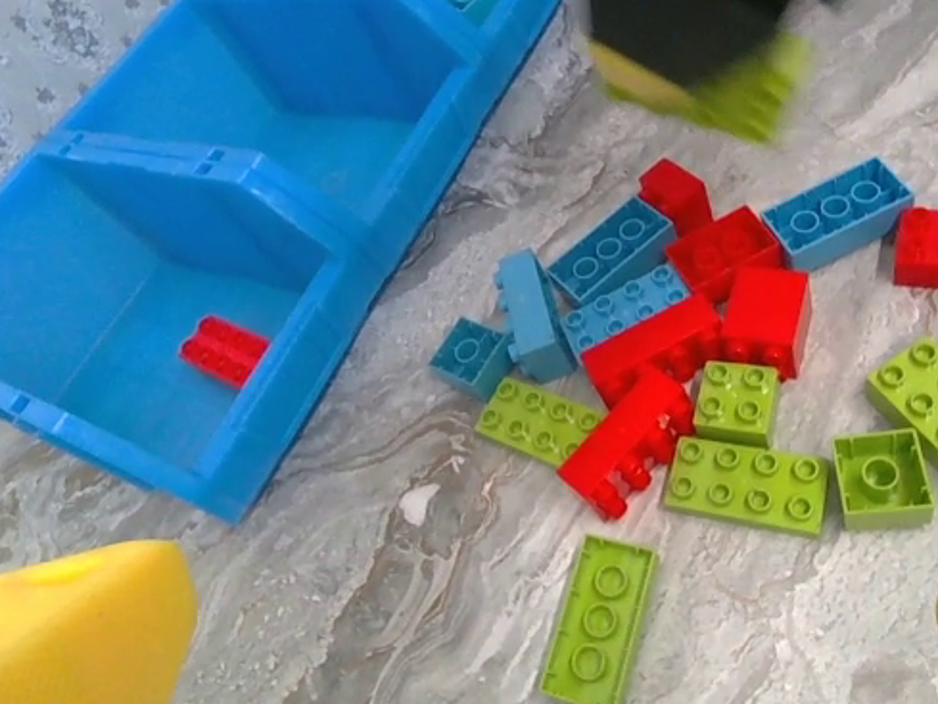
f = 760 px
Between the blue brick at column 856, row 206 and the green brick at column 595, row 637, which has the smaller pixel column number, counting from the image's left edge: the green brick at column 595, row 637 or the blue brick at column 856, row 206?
the green brick
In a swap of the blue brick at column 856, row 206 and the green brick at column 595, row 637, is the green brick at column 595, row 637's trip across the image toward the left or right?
right
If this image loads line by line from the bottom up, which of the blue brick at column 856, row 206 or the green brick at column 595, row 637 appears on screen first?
the green brick
